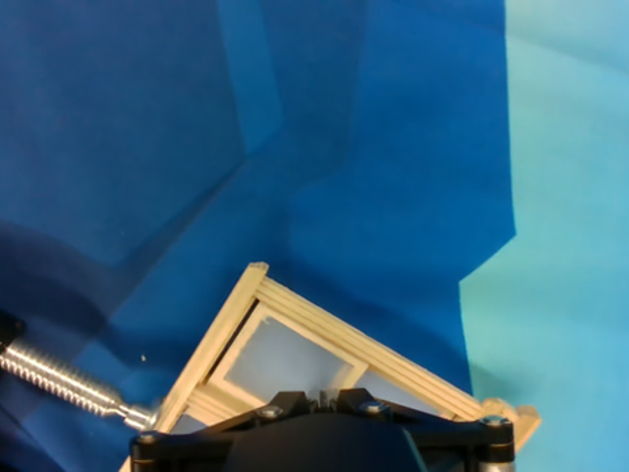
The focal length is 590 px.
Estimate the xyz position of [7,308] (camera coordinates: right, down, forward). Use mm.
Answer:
(-144, 34, 282)

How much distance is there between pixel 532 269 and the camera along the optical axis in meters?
0.266

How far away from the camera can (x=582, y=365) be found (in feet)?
0.913

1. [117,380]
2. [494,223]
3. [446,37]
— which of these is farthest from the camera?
[117,380]

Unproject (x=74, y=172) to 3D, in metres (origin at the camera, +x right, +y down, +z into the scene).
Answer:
(-0.105, -0.028, 0.263)

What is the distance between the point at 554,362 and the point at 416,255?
86mm

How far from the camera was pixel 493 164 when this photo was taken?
0.254 m

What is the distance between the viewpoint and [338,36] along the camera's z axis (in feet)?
0.796

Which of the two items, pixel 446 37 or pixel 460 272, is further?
pixel 460 272

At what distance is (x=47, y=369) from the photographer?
0.264 metres

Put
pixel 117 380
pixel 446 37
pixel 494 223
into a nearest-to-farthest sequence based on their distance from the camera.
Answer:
pixel 446 37
pixel 494 223
pixel 117 380

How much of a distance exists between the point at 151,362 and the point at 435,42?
7.65 inches

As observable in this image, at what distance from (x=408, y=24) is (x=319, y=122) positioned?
5.3 centimetres

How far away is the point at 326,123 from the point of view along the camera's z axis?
0.253 meters

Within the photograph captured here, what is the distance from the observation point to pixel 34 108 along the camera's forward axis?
256 mm

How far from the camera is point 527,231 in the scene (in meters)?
0.261

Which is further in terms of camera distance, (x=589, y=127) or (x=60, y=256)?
(x=60, y=256)

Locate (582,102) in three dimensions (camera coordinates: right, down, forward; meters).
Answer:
(0.111, -0.055, 0.245)

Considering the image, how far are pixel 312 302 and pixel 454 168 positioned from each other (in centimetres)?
8.8

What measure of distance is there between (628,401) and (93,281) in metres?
0.260

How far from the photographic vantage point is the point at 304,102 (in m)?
0.251

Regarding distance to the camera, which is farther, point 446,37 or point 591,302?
point 591,302

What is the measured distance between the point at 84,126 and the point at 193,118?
4.7 cm
